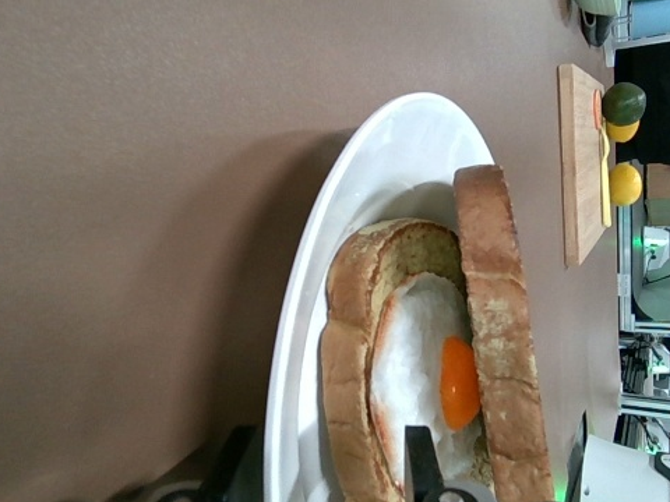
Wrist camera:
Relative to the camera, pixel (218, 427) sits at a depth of 15.3 cm.
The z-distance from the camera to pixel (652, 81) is 111.9 cm.
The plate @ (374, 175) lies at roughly 18.5 cm from the camera.
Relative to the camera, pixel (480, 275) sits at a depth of 17.2 cm.
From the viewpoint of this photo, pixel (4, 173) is 10.7 cm away.
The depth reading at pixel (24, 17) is 11.0 cm.
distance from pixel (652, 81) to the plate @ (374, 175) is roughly 119.9 cm
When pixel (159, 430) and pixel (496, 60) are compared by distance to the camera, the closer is pixel (159, 430).
